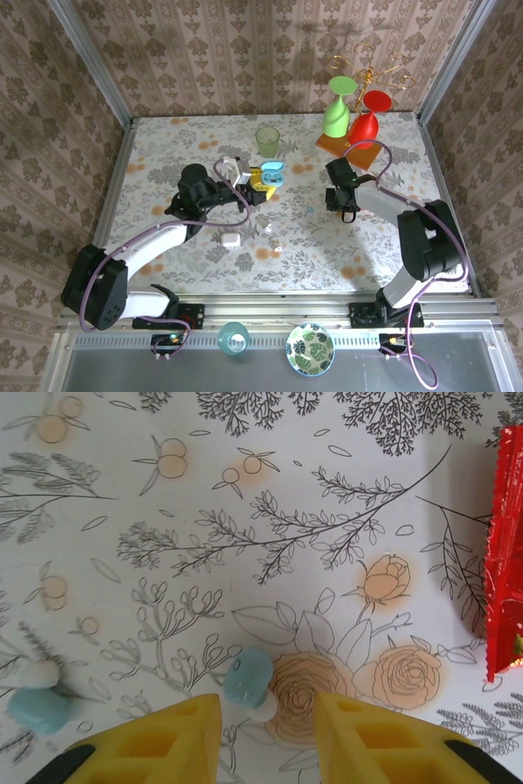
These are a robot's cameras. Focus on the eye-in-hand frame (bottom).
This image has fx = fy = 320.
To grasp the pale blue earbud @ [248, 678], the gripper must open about 1.6 centimeters.
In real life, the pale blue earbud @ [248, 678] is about 2.6 centimeters long.
